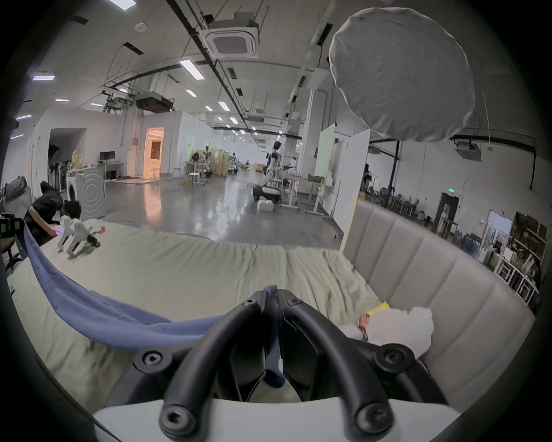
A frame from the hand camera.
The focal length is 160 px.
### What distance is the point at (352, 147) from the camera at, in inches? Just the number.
102.3

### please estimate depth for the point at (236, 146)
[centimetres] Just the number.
641.7

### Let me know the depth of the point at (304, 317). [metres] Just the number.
0.070

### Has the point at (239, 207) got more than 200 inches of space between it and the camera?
no

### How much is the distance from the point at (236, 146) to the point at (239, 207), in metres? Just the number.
4.341

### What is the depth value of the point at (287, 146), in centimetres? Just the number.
632.9

